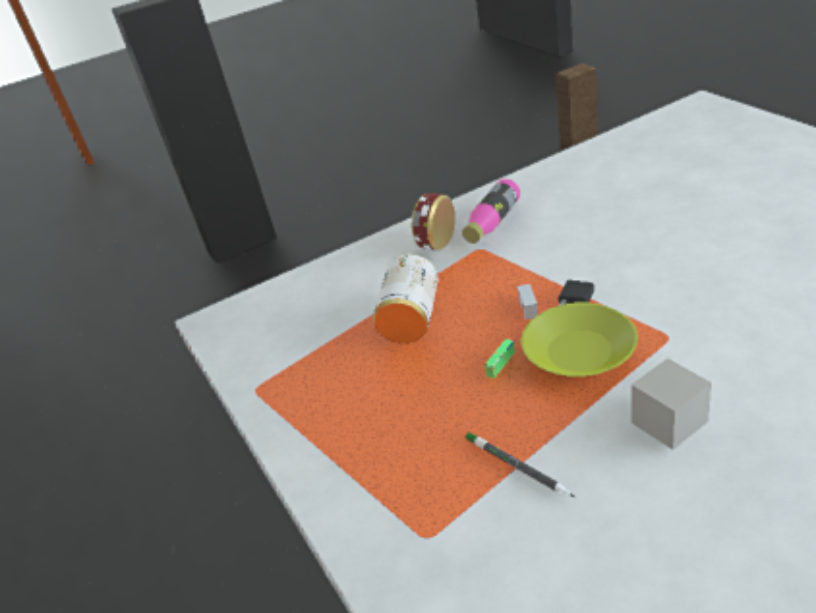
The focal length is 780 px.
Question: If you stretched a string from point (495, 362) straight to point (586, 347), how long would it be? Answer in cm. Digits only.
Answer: 11.9

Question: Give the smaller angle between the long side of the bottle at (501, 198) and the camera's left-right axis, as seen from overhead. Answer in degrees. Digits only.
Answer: 60

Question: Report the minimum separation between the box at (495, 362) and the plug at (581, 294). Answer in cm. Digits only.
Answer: 9.6

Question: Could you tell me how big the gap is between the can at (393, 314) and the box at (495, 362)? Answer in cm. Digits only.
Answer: 10.1

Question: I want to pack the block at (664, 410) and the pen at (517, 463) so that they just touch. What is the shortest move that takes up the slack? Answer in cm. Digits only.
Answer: 12.0

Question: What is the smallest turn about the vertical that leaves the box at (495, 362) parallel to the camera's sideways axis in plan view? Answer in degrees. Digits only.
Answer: 55

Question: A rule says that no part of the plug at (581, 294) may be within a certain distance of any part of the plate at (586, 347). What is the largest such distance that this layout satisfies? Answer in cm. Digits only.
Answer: 1.4

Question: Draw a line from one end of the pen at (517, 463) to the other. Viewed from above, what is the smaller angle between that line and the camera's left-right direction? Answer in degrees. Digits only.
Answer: 46

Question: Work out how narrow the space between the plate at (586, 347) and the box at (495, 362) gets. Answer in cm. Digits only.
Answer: 1.2

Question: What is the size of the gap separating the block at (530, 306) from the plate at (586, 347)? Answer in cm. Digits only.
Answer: 2.2

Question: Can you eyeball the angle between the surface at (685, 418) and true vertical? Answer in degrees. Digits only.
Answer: 1

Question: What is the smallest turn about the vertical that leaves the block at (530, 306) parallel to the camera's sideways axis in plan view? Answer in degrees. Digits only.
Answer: 85

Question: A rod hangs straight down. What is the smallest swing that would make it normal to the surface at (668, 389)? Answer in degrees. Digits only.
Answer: 0

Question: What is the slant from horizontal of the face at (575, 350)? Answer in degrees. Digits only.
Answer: 0

